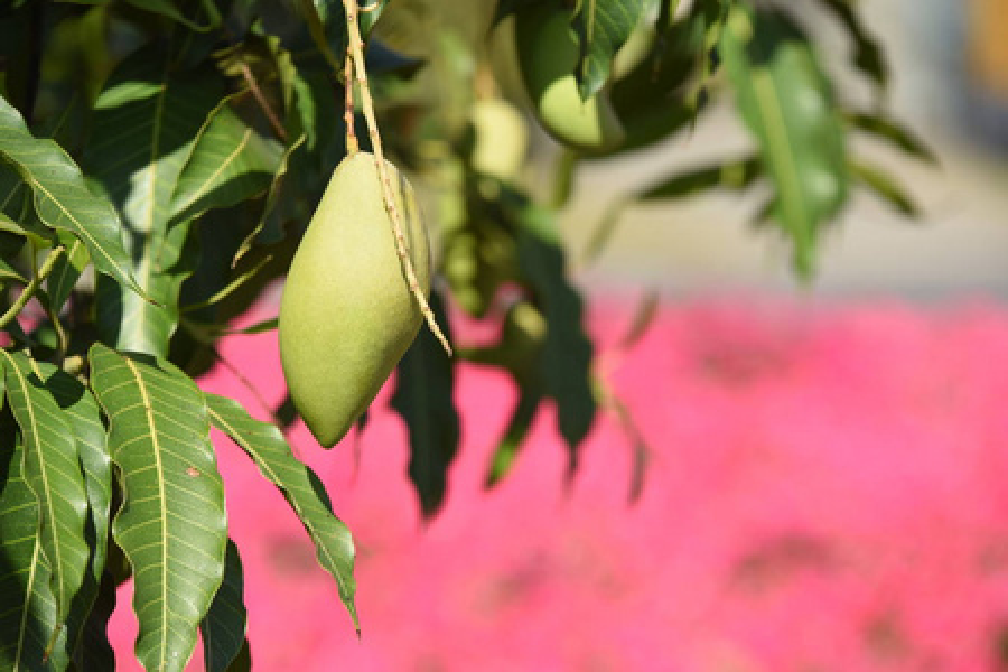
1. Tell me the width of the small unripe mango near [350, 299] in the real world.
approx. 4.9cm
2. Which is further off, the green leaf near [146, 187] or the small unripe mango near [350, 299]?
the green leaf
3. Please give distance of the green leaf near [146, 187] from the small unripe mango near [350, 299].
approx. 16.4cm
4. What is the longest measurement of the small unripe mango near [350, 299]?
approx. 10.4cm
